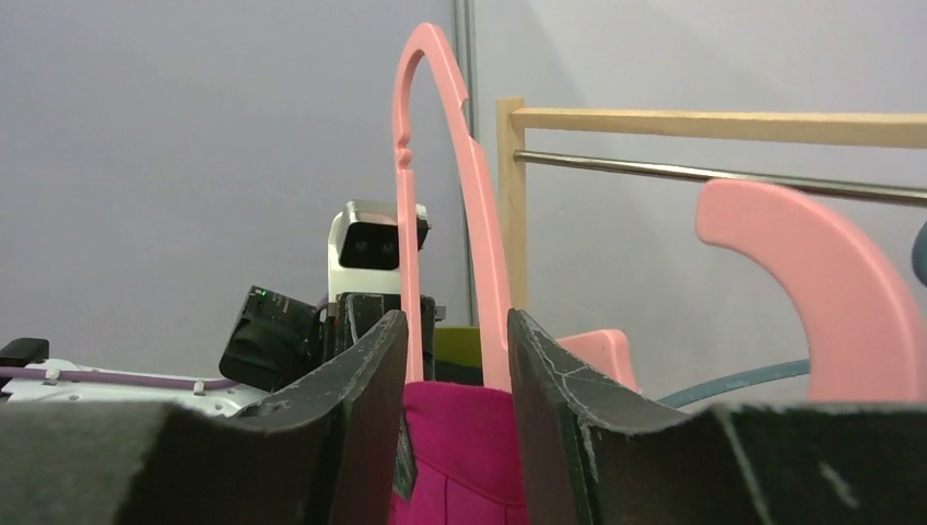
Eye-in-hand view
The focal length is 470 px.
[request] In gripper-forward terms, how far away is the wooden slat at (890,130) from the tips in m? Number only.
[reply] 0.108
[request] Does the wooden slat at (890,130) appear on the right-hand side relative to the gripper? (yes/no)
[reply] yes
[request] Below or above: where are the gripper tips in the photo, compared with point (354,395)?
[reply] above
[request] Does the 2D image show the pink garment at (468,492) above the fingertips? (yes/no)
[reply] no
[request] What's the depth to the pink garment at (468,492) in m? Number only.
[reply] 0.190
